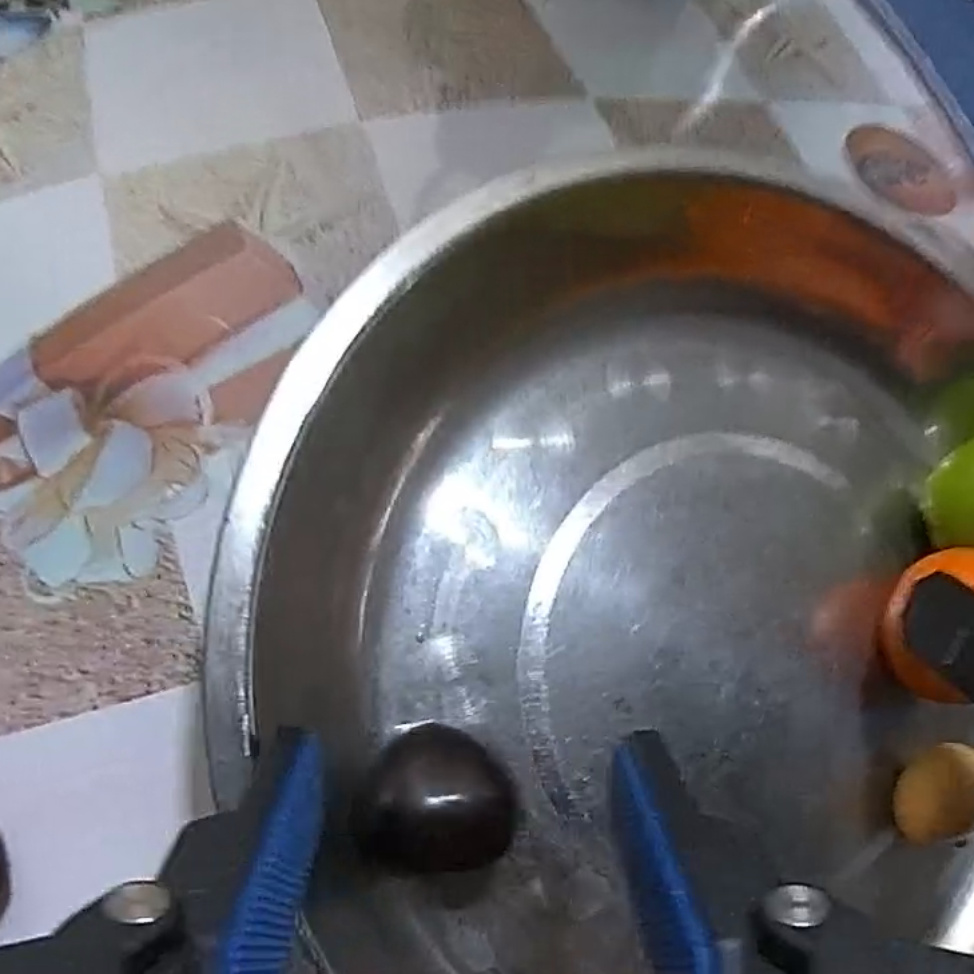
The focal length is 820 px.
* **width across the matte dark round fruit at (440, 800):** 1.1 inches
* **the matte dark round fruit at (440, 800) z-depth:** 5.4 inches
* **Euclidean the steel bowl at (595, 462)–the matte dark round fruit at (440, 800):** 3.3 inches
